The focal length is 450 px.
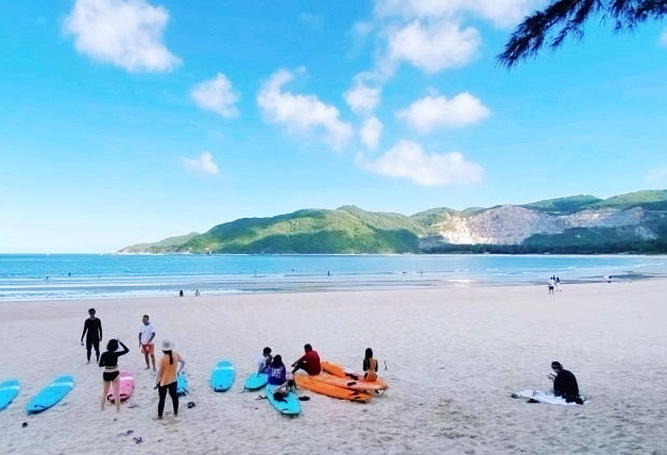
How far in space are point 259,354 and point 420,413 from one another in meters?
6.46

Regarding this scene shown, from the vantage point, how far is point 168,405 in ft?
28.7

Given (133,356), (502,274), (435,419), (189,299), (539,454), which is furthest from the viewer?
(502,274)

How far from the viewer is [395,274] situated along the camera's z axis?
65.1m

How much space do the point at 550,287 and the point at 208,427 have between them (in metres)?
33.5

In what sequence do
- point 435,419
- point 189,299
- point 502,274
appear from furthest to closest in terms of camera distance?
point 502,274, point 189,299, point 435,419

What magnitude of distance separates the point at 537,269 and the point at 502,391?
247 ft

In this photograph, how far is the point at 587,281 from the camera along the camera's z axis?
162ft

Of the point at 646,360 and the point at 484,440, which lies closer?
the point at 484,440

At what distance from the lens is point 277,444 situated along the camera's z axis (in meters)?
6.97

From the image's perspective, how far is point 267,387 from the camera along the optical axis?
381 inches

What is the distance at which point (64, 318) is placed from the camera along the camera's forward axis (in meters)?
20.6

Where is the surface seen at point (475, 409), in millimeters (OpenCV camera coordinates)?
(2568, 3410, 8846)

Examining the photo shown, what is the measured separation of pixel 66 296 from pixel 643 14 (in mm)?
37244

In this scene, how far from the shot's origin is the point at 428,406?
356 inches

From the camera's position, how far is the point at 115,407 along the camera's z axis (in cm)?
854

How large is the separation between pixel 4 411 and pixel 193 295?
26294 millimetres

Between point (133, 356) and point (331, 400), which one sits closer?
point (331, 400)

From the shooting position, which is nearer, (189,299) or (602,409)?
(602,409)

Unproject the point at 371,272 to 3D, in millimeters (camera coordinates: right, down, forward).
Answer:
(5301, 7047, 71336)

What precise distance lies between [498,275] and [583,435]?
57759 mm

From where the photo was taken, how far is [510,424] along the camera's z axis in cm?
808

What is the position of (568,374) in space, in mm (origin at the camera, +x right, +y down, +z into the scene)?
(4543, 2911, 9585)
